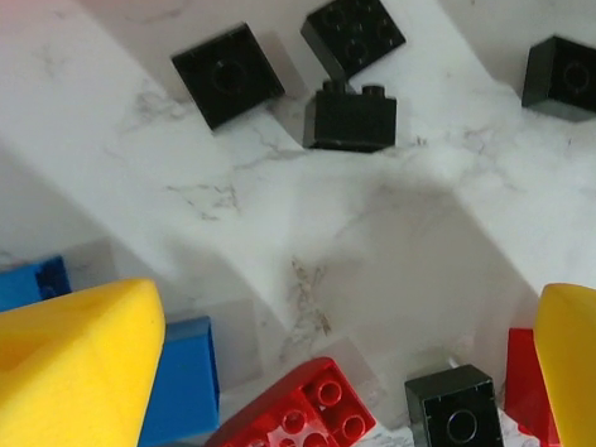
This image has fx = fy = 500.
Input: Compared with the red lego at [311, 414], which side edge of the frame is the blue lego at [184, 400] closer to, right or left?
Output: left
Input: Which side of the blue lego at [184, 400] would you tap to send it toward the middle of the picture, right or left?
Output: left
